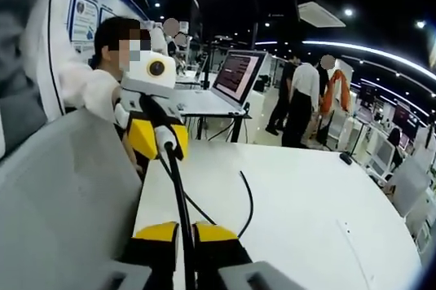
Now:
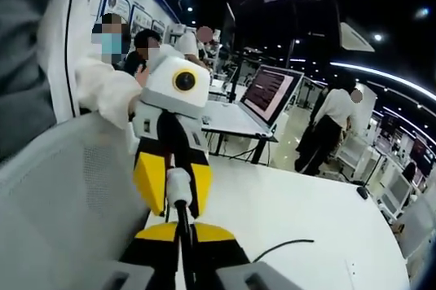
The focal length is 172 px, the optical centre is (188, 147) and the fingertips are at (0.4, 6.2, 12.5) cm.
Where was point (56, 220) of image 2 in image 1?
[56, 209]
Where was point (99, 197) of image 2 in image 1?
[91, 185]
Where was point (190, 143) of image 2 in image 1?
[167, 113]
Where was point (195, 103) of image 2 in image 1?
[167, 84]
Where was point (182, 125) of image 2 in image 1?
[158, 103]
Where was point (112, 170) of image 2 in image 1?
[100, 159]
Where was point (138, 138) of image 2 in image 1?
[127, 112]
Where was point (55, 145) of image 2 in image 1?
[50, 139]
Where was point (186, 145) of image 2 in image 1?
[164, 114]
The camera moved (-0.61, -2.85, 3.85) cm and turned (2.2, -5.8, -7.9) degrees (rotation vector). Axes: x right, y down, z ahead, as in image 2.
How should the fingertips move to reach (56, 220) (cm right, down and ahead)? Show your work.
In image 1: (56, 209)
Lens distortion: too large to triangulate
Depth: about 17.5 cm
Right of the camera: about -18.7 cm
Down from the camera: about 10.4 cm
From the fingertips = (right, down, depth) - fingertips = (-18.7, 10.4, 17.5) - (0.4, 6.2, 12.5) = (-19.1, 4.2, 5.0) cm
Between the fingers? no
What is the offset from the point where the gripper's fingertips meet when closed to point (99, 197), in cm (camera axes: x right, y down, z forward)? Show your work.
In image 1: (91, 185)
Lens distortion: too large to triangulate
Depth: about 26.1 cm
Right of the camera: about -15.3 cm
Down from the camera: about 8.7 cm
From the fingertips = (right, down, depth) - fingertips = (-15.3, 8.7, 26.1) - (0.4, 6.2, 12.5) = (-15.7, 2.5, 13.6) cm
Between the fingers? no
